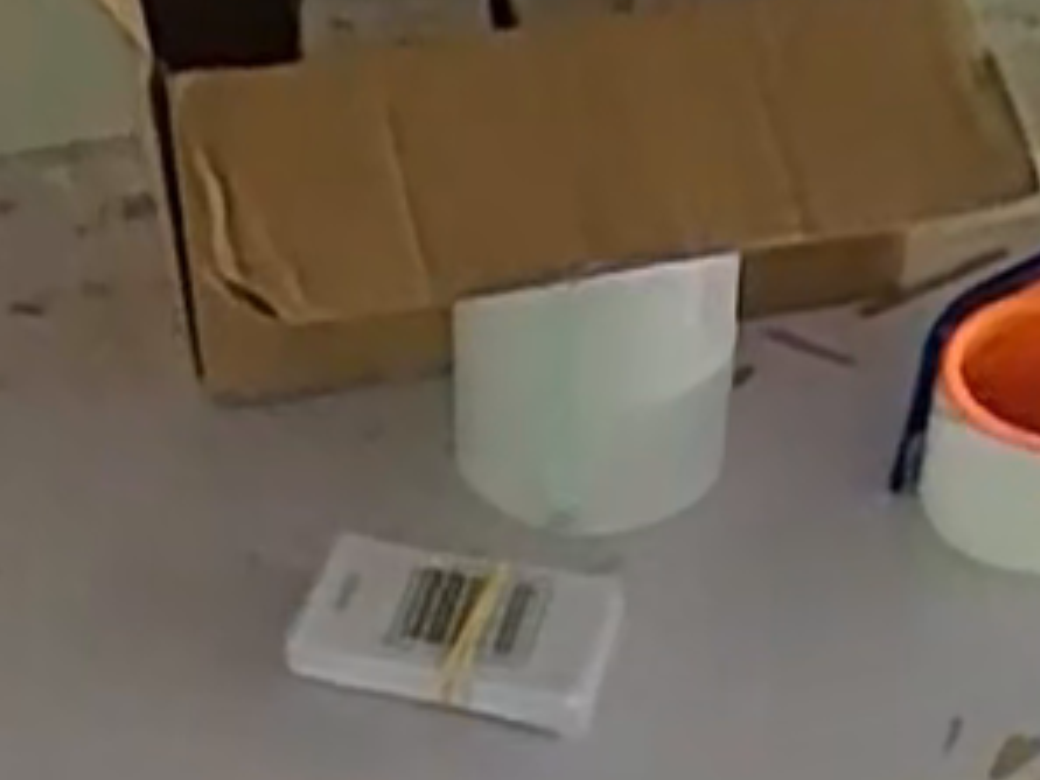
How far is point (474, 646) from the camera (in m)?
0.868
